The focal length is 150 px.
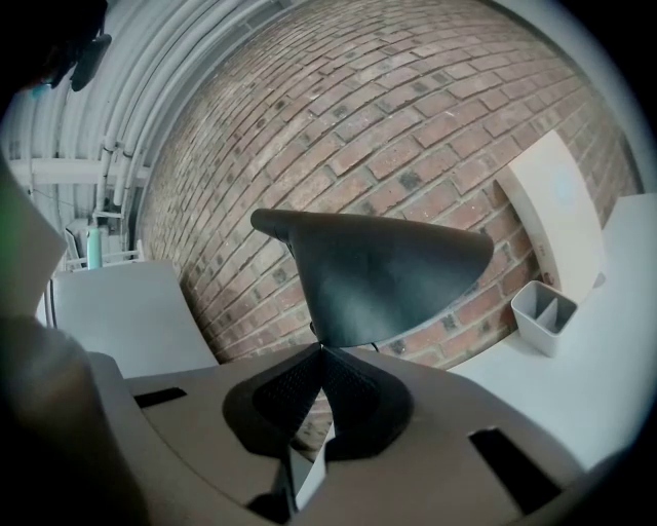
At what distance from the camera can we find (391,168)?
266mm

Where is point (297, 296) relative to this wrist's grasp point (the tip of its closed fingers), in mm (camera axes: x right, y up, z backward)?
(-67, -25, -262)

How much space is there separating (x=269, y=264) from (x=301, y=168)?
245mm

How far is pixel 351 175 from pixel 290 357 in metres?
0.325

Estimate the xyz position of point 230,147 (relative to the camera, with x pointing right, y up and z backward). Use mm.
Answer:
(-316, 380, -387)

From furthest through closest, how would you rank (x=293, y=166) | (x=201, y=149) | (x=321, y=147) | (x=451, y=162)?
(x=201, y=149) > (x=293, y=166) > (x=321, y=147) > (x=451, y=162)

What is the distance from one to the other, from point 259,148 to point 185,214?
1.480 feet

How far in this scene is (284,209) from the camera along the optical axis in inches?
13.80

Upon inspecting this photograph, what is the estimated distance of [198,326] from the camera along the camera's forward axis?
569 millimetres

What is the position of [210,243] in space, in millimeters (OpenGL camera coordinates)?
(-399, 69, -459)

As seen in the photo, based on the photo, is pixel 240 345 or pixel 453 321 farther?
pixel 240 345

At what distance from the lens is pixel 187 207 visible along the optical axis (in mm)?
495

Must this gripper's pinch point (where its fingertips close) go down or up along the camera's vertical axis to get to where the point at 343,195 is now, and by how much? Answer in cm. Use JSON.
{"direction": "up", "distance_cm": 19.4}

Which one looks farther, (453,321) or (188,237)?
(188,237)

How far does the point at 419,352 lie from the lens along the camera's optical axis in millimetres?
287

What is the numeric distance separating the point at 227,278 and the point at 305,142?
0.452 metres

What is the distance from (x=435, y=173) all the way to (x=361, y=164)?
148 mm

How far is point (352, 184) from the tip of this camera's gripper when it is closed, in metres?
0.292

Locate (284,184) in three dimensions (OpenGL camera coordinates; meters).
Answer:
(-0.102, 0.192, -0.343)

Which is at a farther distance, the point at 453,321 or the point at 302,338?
the point at 302,338

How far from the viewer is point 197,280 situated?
1.698ft

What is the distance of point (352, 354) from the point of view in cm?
8.7

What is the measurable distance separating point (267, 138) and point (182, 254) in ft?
1.981

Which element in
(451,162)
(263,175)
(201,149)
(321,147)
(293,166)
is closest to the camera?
(451,162)

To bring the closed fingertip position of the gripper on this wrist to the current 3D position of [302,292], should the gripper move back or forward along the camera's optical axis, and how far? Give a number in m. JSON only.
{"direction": "forward", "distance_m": 0.256}

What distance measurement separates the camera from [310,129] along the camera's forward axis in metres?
0.304

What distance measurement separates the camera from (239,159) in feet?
1.245
